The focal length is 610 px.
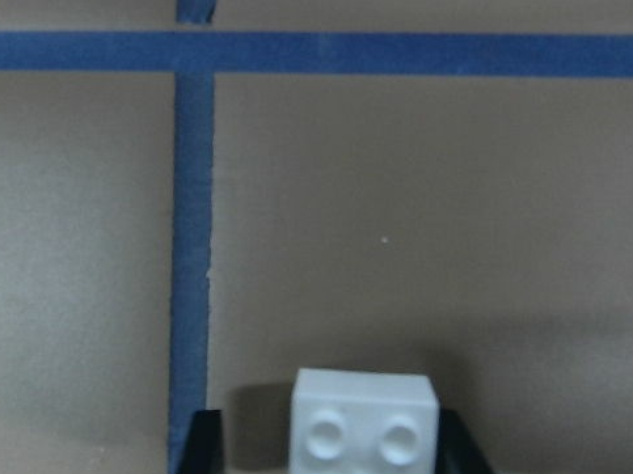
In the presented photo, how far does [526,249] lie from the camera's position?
0.511 ft

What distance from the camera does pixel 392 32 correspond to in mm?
152

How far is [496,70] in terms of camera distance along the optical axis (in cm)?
15.2

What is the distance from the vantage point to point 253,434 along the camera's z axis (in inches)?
6.41

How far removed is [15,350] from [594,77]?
16.6 cm

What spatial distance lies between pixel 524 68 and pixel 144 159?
0.10 metres

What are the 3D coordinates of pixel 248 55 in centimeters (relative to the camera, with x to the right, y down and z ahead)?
(-1.8, -4.7, 15.4)

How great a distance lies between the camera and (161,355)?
16.2 centimetres

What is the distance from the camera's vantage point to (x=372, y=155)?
6.12 inches

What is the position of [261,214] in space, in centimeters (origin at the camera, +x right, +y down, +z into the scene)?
(-1.4, -0.6, 15.8)

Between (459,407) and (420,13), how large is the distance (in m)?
0.10

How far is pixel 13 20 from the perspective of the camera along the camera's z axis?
0.514 ft

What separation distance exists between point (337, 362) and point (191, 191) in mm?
59

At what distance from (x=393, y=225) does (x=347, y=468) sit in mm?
59

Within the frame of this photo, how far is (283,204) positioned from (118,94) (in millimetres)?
52

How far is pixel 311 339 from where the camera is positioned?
16.0cm

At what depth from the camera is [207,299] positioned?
0.16 m

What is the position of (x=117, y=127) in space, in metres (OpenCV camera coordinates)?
(-0.053, -0.029, 0.158)
